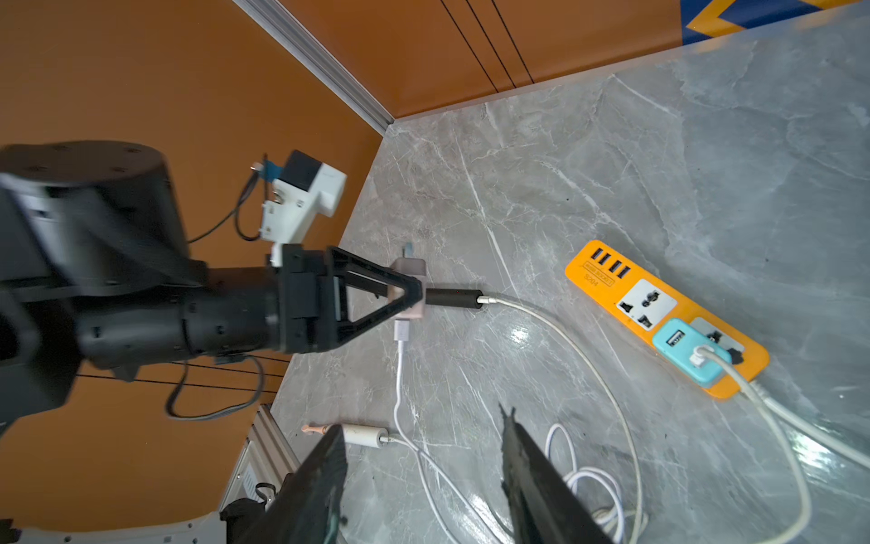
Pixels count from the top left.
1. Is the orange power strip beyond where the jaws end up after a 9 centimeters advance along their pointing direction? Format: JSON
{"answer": true}
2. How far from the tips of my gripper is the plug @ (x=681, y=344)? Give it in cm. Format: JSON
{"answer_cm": 22.0}
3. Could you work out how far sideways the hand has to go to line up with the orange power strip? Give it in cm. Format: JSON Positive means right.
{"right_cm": 19.6}
